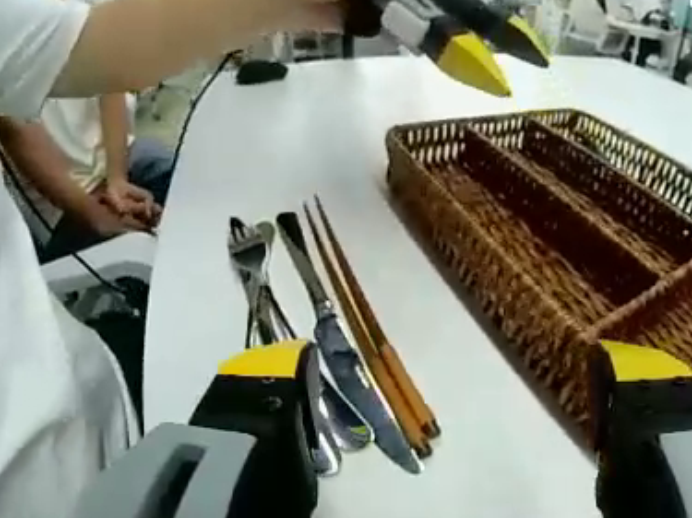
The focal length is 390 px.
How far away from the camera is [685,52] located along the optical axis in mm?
2278

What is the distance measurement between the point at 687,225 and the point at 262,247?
1.030ft

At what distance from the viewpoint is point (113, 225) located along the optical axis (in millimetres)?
682

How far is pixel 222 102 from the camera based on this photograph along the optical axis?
0.580m

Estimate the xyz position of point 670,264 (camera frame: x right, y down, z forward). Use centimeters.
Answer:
(24.4, 1.6, 22.7)

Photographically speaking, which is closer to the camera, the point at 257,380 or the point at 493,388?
the point at 257,380

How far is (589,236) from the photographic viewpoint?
0.736 ft

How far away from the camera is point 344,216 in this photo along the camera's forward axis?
0.327 m

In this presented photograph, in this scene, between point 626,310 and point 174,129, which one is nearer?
point 626,310

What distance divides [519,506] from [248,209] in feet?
0.979

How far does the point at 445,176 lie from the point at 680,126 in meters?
0.529

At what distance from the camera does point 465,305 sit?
24.3cm

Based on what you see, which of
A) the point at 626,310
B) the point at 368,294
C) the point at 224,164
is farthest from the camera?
the point at 224,164

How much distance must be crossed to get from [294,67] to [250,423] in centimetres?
78.9

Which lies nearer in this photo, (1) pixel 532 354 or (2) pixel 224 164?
(1) pixel 532 354

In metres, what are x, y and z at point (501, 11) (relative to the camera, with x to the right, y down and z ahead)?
(0.108, -0.182, 0.231)

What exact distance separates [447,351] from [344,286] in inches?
3.15

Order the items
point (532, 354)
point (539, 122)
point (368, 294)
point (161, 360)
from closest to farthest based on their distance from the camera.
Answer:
point (532, 354)
point (161, 360)
point (368, 294)
point (539, 122)

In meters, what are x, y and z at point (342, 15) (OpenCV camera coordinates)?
(-0.011, -0.185, 0.262)

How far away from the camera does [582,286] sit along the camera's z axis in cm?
23.1

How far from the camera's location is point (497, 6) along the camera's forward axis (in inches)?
9.20

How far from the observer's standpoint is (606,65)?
2.739 ft

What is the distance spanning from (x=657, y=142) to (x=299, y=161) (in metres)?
0.503
